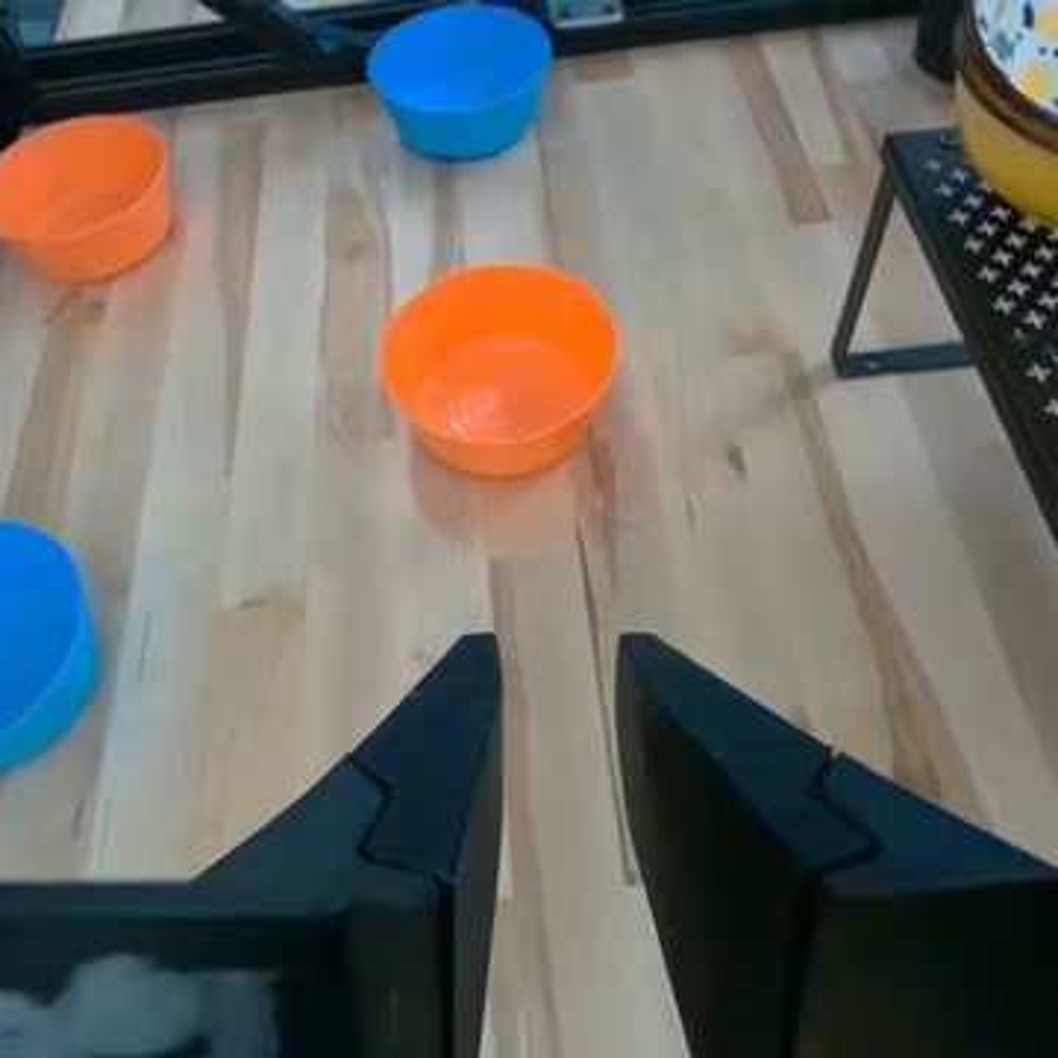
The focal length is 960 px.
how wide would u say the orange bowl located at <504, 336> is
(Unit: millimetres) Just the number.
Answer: 116
